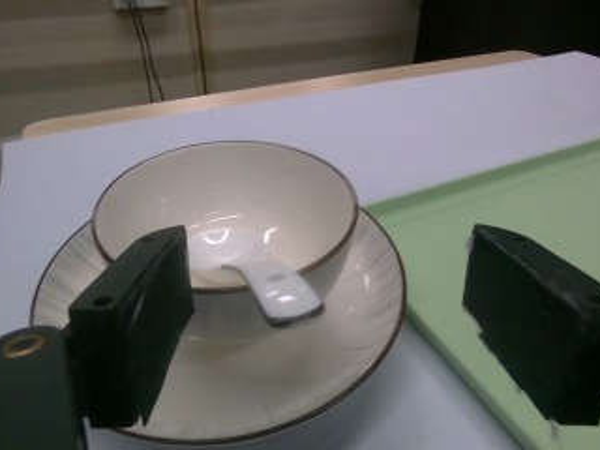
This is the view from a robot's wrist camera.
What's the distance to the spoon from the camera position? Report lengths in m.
0.146 metres

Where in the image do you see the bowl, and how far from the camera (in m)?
(225, 212), 0.219 metres

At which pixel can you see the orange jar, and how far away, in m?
no orange jar visible

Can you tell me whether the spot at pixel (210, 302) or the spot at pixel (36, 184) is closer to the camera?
the spot at pixel (210, 302)

